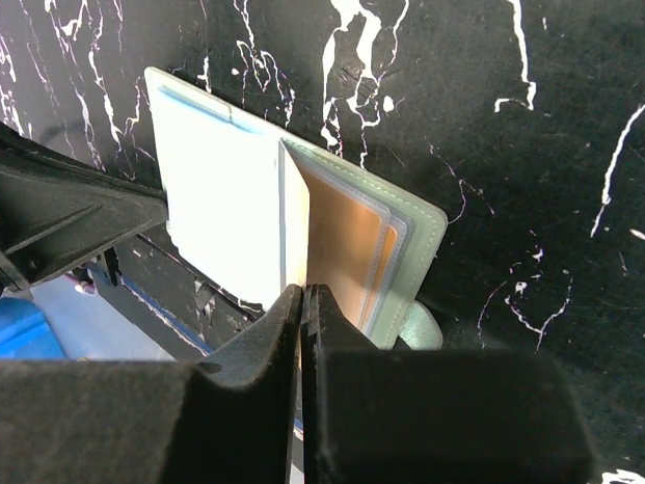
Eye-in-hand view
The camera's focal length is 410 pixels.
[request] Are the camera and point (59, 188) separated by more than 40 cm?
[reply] No.
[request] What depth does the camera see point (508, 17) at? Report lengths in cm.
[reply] Roughly 10.2 cm.
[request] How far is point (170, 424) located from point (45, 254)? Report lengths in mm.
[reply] Roughly 230 mm.
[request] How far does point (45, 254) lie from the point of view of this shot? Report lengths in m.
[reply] Roughly 0.217 m.
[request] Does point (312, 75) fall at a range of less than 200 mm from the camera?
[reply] Yes.
